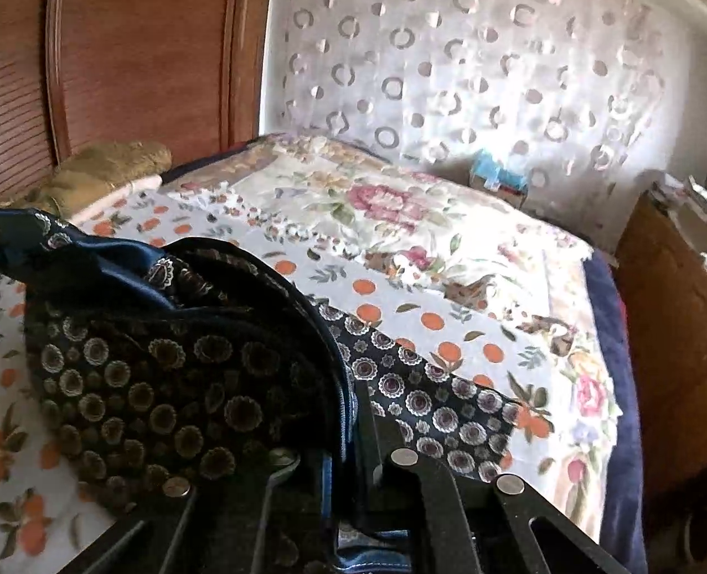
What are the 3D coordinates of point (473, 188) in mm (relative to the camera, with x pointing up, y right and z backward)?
(521, 629, -1685)

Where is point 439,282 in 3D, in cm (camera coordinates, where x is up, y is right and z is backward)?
(1.1, 19.9, -78.6)

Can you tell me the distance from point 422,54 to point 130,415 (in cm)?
203.3

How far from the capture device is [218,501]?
0.202 ft

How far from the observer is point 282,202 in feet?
3.144

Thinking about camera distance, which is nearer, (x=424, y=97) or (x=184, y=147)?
(x=184, y=147)

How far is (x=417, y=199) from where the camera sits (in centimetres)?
114.7

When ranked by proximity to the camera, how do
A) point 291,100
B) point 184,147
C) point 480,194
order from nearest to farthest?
point 184,147 → point 480,194 → point 291,100

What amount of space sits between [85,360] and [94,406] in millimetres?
24

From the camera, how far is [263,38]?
1.734 metres

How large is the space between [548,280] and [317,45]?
183.0 centimetres

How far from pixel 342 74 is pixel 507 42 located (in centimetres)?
98.3

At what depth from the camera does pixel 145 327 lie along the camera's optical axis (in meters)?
0.141

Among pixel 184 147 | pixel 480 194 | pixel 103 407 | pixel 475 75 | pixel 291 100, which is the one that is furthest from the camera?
pixel 291 100

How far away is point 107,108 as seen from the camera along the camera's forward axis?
0.658 meters

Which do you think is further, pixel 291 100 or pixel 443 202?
pixel 291 100

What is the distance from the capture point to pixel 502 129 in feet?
5.461

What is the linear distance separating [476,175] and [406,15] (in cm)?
99.9

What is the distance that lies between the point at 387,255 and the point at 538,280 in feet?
1.612

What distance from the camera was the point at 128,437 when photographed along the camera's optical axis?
12.7cm

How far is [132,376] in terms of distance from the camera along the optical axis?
0.138m

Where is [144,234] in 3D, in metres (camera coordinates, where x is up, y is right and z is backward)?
(0.059, -0.225, -0.323)
